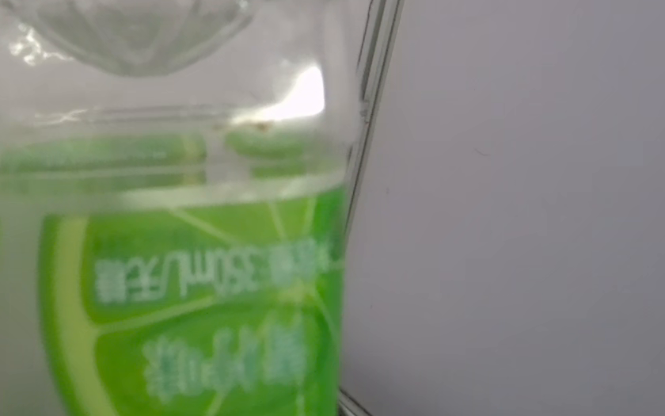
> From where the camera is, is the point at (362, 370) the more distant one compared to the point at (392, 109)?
yes
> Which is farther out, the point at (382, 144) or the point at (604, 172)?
the point at (382, 144)
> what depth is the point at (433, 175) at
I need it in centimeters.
~78.9 cm
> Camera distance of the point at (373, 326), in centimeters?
~89.7 cm
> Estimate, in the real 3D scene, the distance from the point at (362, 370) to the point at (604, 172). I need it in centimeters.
~44.0 cm
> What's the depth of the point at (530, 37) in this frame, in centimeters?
~68.3 cm
